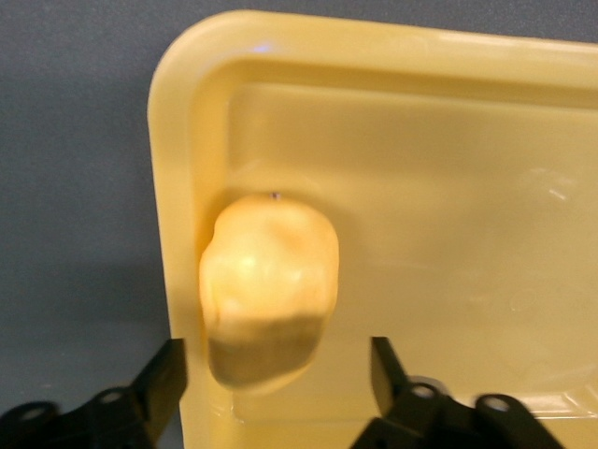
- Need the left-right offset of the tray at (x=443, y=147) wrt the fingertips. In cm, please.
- right 7.6 cm
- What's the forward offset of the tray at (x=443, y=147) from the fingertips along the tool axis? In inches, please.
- 0.5 in
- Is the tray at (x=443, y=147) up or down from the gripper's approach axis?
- up
